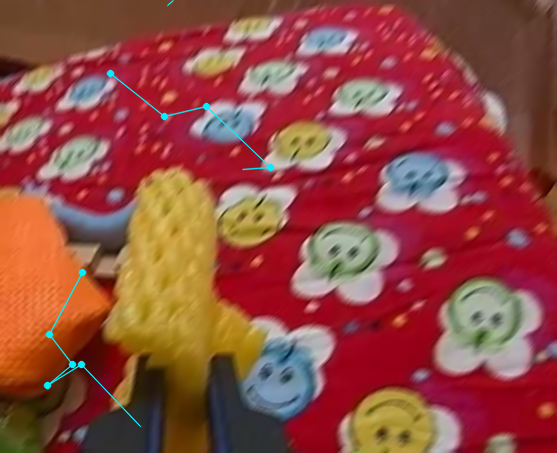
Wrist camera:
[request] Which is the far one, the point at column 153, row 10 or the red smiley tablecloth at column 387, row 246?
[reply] point at column 153, row 10
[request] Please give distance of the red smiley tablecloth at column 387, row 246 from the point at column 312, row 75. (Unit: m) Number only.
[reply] 0.137
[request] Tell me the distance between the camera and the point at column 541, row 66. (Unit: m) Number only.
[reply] 0.673
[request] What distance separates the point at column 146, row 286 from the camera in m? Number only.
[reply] 0.111
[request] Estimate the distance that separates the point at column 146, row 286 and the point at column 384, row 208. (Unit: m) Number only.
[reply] 0.121
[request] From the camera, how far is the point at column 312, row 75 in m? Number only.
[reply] 0.288
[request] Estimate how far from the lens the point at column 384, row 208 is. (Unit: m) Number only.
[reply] 0.205
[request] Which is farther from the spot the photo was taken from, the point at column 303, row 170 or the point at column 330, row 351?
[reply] point at column 303, row 170
